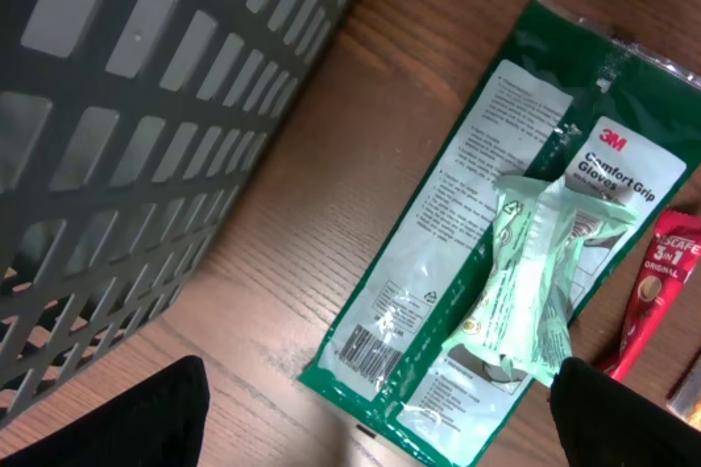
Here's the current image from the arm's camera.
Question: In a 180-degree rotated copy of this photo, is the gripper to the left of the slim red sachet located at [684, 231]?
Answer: No

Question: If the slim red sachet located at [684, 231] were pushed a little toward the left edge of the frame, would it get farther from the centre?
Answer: No

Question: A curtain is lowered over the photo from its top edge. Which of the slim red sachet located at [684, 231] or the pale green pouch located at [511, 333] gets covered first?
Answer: The slim red sachet

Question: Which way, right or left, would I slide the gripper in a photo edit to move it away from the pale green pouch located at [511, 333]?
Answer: Left

